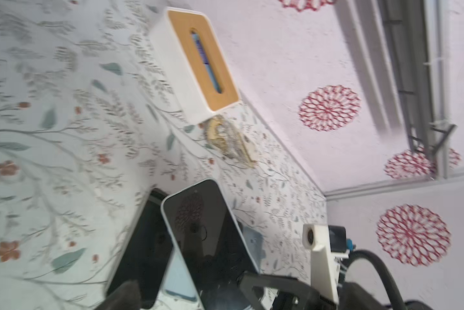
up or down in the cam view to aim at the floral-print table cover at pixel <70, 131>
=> up
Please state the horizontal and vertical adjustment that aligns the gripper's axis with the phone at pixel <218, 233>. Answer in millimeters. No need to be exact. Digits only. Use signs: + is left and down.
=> [32, 105]
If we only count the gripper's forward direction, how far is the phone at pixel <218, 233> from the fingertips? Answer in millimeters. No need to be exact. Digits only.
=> 152
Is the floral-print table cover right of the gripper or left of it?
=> left
